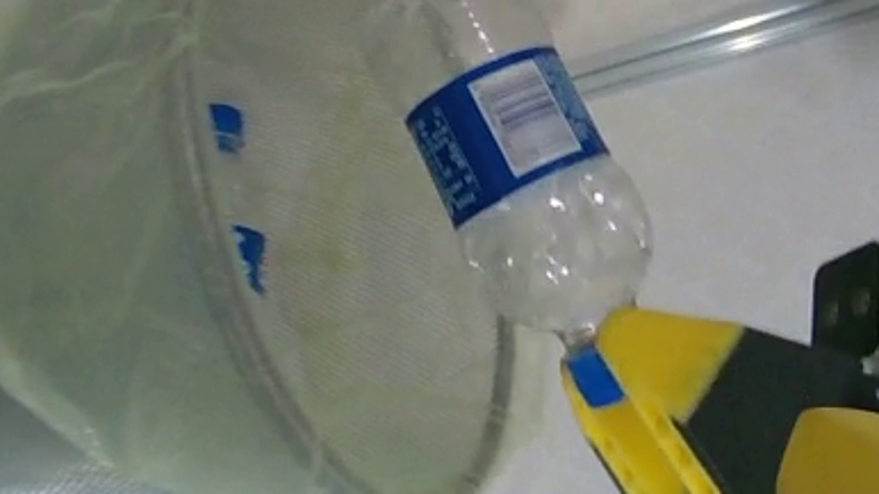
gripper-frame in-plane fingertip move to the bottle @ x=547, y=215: 6 centimetres right / 7 centimetres down.
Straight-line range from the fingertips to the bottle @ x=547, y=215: 19 centimetres.
